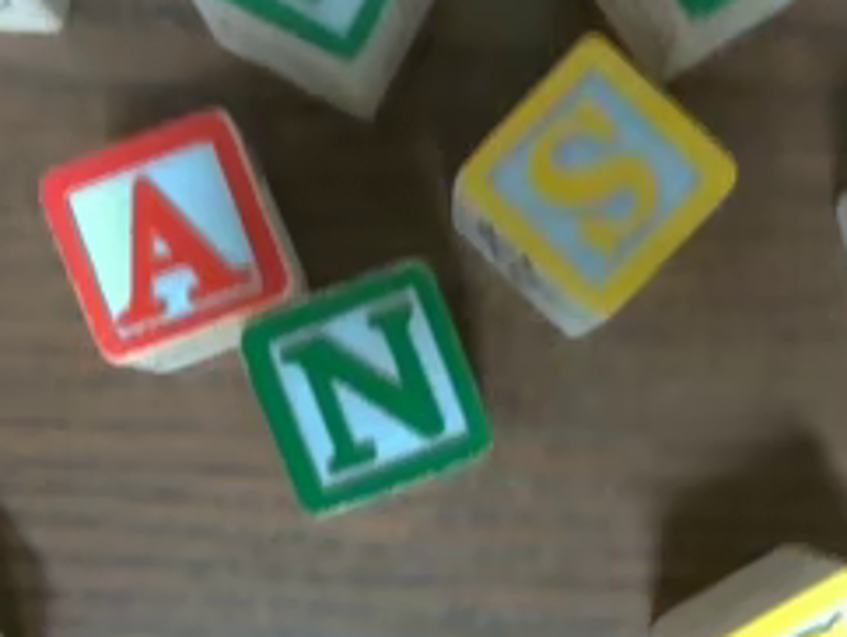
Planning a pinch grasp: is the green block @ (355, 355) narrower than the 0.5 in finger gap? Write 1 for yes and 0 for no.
0

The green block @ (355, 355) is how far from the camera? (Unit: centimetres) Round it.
16 cm

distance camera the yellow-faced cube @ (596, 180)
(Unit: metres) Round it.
0.16 m

